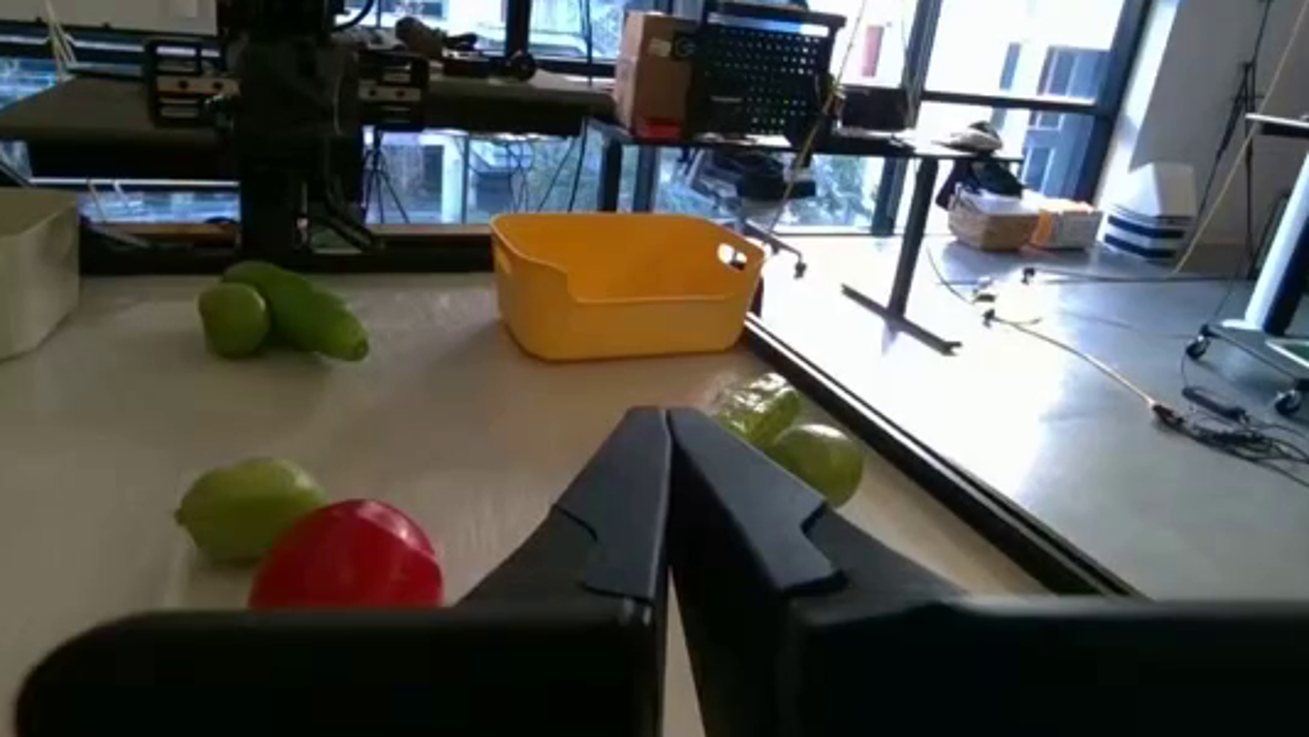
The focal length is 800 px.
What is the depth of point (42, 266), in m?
0.51
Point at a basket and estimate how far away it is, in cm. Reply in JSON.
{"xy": [644, 273], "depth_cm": 70.9}
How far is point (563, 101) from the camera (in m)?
1.11
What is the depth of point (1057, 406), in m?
2.74
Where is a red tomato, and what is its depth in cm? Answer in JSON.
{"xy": [349, 558], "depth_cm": 28.2}
